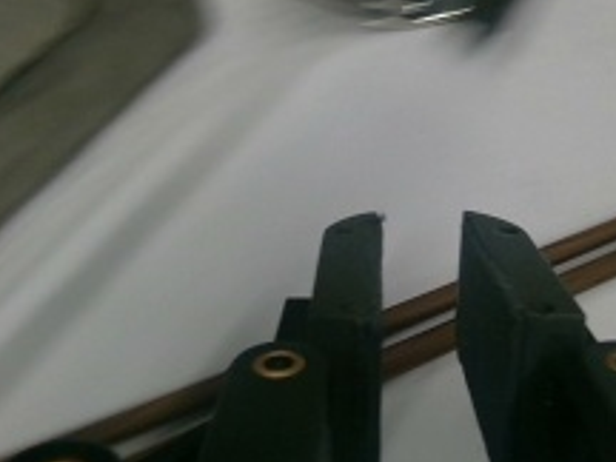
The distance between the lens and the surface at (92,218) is 16 cm.
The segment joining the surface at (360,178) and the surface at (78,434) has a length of 9 cm.
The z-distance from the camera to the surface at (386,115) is 16 cm.
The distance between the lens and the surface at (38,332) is 15 cm.
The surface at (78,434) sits 13 cm from the camera.
